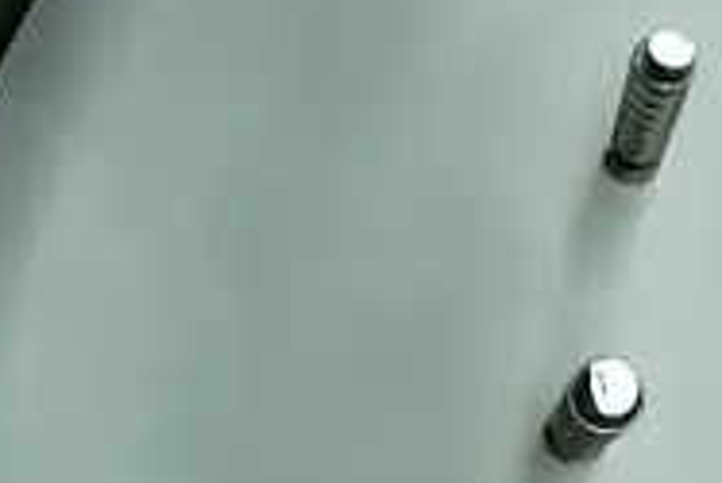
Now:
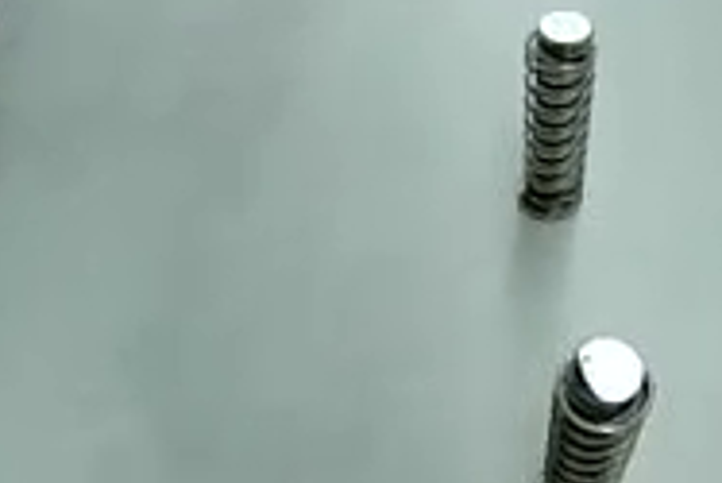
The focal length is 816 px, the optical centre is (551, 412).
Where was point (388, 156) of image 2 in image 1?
[496, 86]
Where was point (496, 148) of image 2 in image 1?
[596, 99]
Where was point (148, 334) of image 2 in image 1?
[249, 207]
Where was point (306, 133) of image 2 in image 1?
[428, 44]
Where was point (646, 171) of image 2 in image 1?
out of view
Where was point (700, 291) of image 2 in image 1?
out of view
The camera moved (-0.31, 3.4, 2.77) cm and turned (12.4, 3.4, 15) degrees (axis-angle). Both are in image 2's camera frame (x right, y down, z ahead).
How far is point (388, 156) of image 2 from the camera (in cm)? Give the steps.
Match in image 1: (496, 86)
Lens distortion: too large to triangulate
Estimated depth ≈ 21.6 cm
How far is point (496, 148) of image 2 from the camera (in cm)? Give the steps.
Match in image 1: (596, 99)
Lens distortion: too large to triangulate
Estimated depth ≈ 21.9 cm
